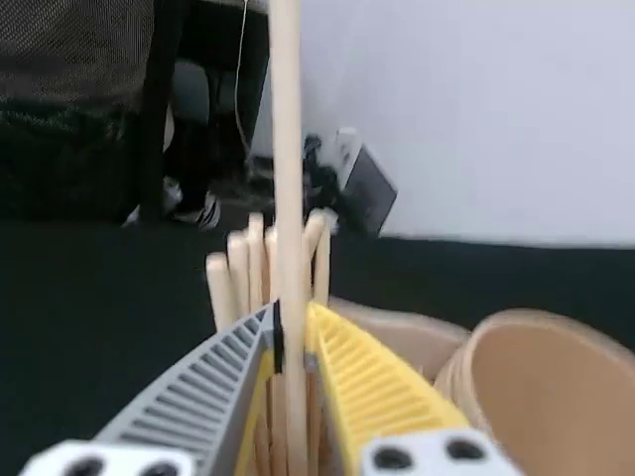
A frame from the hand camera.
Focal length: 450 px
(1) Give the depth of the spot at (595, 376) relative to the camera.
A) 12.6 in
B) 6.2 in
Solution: B
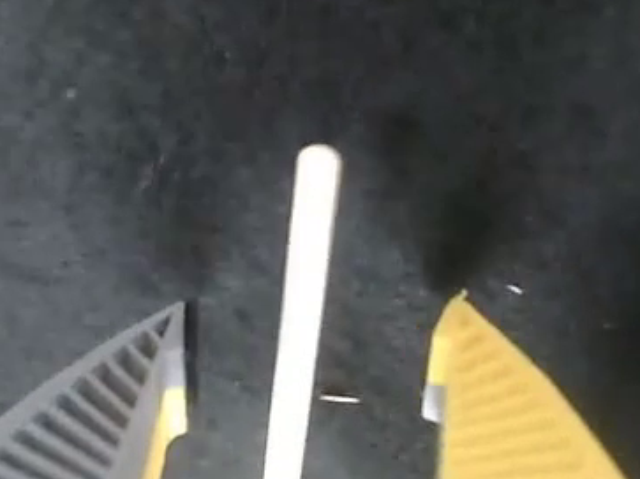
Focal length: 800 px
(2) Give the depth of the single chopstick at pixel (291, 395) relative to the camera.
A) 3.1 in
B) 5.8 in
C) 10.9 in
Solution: B
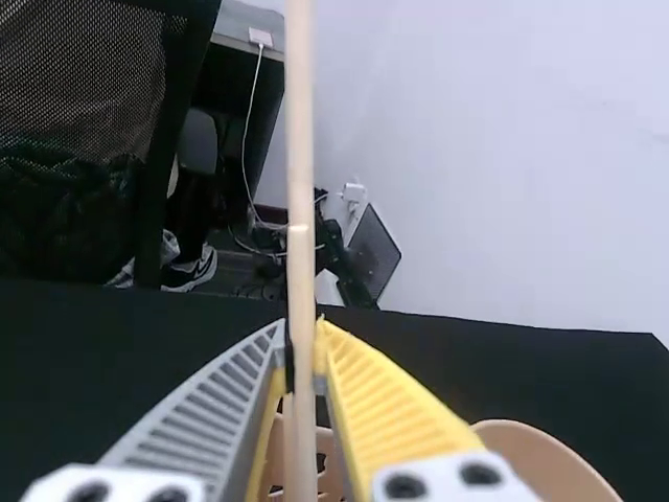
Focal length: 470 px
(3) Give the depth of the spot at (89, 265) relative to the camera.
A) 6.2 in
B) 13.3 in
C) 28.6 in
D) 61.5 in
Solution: C
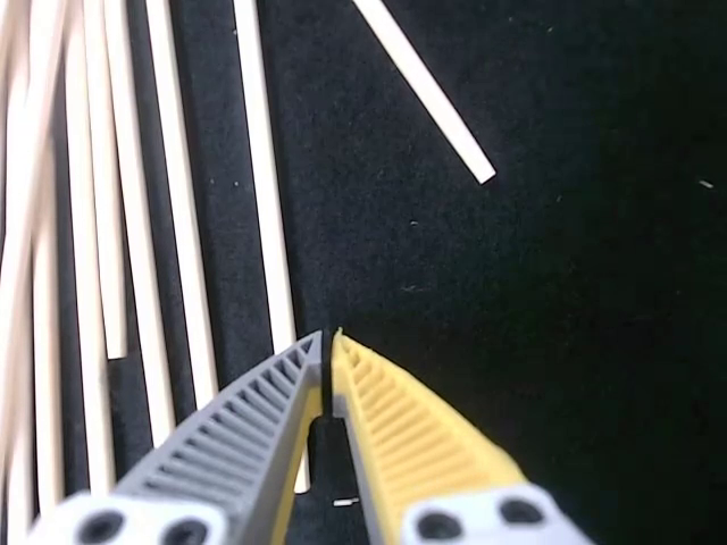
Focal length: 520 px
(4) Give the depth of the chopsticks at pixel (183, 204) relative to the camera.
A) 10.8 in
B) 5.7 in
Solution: B
